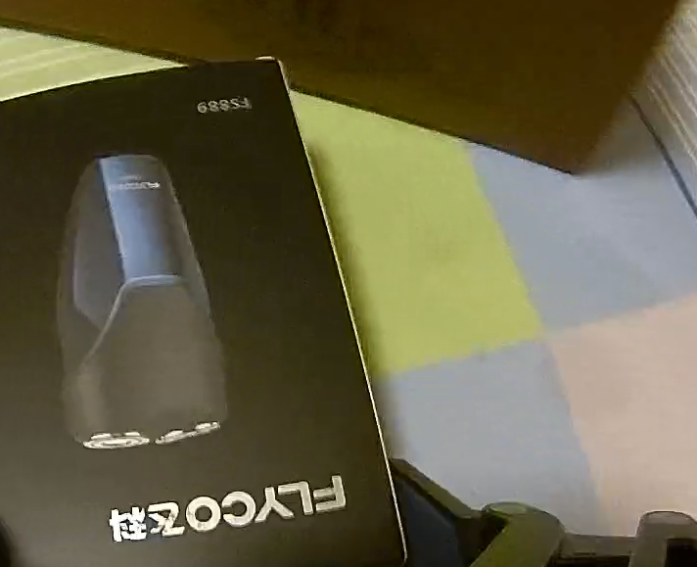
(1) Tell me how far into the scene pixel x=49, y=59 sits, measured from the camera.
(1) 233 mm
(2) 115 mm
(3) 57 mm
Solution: 1
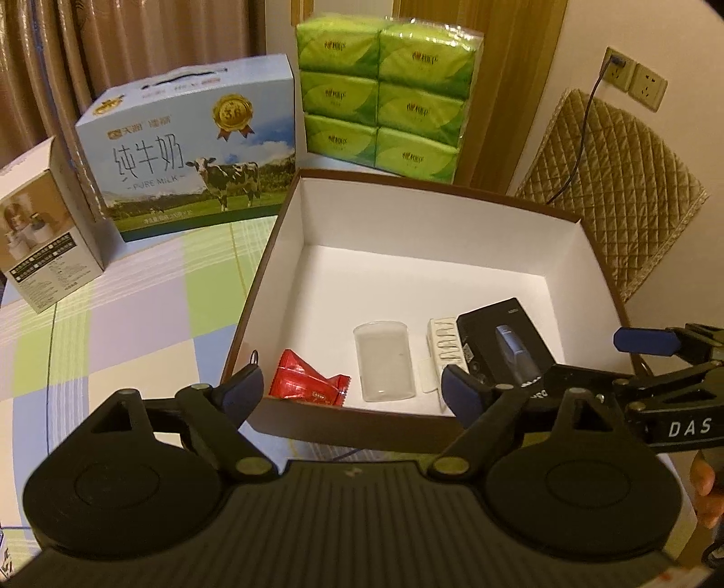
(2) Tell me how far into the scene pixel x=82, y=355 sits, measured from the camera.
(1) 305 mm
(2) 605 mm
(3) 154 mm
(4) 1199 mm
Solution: 1
